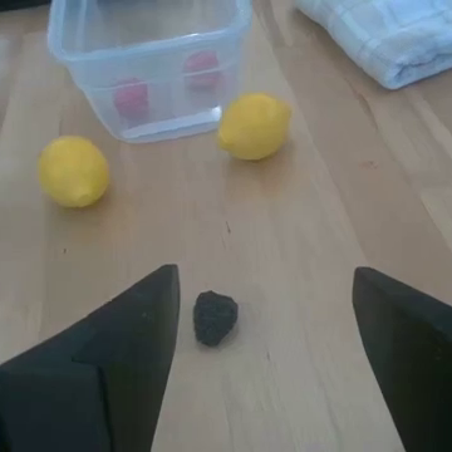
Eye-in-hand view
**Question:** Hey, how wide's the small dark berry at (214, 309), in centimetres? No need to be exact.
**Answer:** Around 2 cm.

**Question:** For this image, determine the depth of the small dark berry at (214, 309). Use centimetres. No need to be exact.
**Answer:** Around 21 cm.

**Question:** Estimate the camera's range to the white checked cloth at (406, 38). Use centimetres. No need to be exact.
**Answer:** Around 30 cm.

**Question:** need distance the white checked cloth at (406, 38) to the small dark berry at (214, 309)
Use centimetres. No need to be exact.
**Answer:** Around 24 cm.

